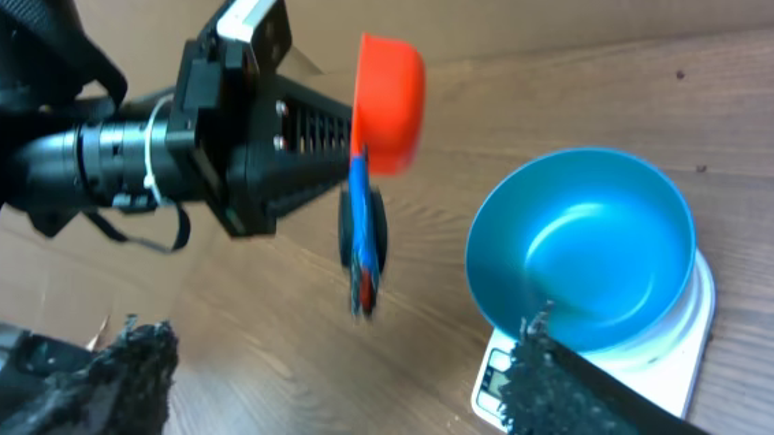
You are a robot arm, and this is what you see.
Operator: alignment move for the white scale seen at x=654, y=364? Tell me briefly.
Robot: 8.9 in to the right and 7.2 in down.
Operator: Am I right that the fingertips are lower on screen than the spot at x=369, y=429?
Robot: No.
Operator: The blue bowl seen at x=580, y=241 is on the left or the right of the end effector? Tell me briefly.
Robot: Pretty sure it's right.
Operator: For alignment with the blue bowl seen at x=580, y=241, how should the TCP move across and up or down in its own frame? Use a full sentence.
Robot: The gripper should go 8.1 in to the right and 5.3 in down.
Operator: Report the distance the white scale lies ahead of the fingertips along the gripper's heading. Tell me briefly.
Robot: Approx. 6.7 in.
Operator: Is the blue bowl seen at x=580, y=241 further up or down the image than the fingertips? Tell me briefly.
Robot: The blue bowl seen at x=580, y=241 is further up in the image.
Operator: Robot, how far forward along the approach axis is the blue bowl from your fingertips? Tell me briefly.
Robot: Around 10.5 in forward.
